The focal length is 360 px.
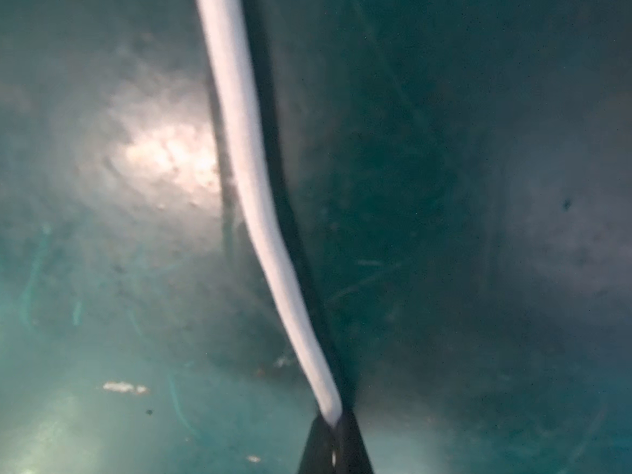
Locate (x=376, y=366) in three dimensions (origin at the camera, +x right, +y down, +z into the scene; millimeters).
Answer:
(14, 27, 81)

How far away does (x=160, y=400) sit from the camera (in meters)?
0.10

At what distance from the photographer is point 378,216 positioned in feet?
0.20

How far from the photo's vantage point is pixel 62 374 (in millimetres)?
97

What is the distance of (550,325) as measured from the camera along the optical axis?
7.0cm

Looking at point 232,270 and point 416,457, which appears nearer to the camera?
point 232,270

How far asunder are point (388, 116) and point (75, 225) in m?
0.06

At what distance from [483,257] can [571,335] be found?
2.7cm

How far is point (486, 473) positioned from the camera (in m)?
0.10

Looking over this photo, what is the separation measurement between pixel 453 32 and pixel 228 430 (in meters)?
0.10

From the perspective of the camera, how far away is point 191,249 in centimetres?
6.9

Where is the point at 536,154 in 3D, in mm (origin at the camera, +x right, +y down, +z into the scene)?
(33, -12, 53)

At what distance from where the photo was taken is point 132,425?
0.11 m

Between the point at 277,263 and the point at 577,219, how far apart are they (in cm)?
5.0

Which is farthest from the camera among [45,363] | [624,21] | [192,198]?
[45,363]

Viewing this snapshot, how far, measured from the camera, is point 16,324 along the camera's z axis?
0.09 meters

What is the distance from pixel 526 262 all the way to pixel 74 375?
0.355ft

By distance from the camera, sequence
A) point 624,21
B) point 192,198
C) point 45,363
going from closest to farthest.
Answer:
point 624,21, point 192,198, point 45,363

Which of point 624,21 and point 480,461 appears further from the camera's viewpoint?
point 480,461

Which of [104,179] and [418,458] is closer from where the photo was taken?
[104,179]

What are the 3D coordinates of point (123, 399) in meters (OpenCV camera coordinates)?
(-0.051, 0.040, 0.100)

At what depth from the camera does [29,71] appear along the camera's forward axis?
0.178 ft

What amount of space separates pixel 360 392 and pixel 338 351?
1.5 centimetres
